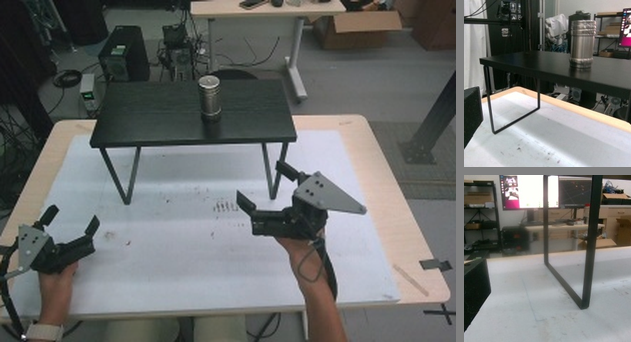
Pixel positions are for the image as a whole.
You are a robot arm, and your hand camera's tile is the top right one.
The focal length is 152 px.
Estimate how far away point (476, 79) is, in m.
1.808
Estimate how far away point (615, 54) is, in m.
2.786
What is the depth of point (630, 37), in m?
1.443
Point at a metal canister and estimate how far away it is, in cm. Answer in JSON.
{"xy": [581, 43], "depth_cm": 25.4}
